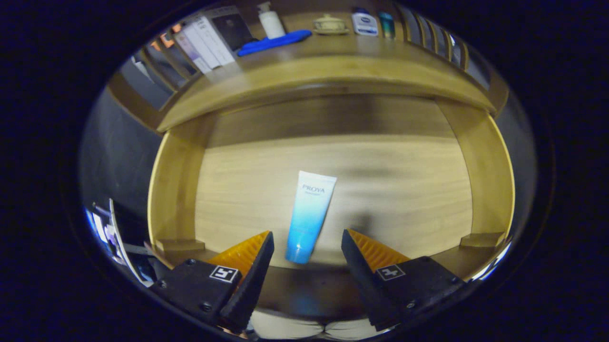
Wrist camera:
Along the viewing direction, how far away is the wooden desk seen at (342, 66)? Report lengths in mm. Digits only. 114
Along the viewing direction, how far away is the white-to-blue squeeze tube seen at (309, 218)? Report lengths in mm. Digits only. 195
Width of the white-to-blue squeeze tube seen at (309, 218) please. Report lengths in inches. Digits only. 1.7
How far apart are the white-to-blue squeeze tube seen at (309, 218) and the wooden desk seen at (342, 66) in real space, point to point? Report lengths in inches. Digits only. 8.3
